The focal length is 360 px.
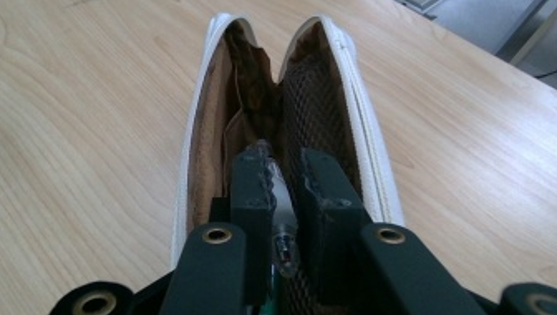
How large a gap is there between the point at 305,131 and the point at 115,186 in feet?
0.450

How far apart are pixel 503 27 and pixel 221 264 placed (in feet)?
6.341

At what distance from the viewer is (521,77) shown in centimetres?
36.0

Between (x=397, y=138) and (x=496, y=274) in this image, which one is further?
(x=397, y=138)

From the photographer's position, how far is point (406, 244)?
0.071 metres

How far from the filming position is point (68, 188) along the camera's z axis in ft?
0.741

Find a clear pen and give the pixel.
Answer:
[282,236]

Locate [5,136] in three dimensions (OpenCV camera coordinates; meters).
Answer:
(-0.194, -0.015, 0.241)

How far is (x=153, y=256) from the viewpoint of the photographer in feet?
0.686

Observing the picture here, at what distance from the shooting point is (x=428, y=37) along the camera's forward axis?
379 mm

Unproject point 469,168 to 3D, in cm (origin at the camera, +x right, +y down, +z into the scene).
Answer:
(14.5, 0.8, 28.4)

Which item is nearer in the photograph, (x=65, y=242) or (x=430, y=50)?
(x=65, y=242)

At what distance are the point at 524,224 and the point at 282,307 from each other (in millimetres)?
202

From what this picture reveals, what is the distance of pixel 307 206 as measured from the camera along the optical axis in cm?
8.6

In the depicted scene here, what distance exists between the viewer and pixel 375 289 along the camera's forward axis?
0.214ft

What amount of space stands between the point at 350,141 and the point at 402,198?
0.143 m

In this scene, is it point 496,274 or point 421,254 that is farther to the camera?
point 496,274

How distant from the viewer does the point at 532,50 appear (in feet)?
4.759
